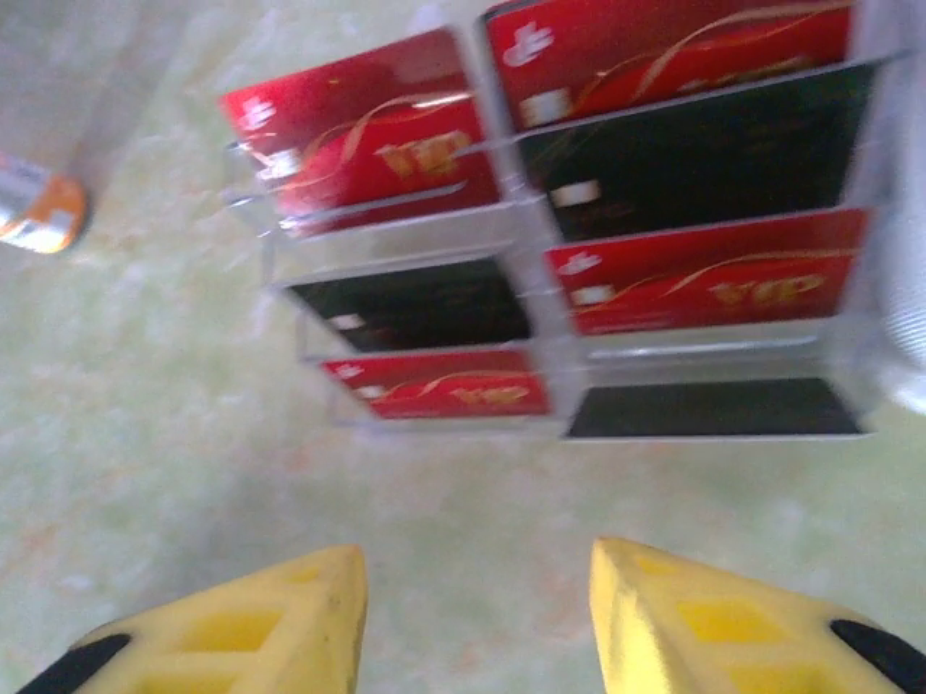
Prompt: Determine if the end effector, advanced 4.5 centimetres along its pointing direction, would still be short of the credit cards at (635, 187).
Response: Yes

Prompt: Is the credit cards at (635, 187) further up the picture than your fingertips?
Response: Yes

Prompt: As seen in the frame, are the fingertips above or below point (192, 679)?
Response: Above

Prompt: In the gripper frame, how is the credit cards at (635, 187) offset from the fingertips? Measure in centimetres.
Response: Right by 4.8 centimetres, then up by 4.6 centimetres, then forward by 10.0 centimetres

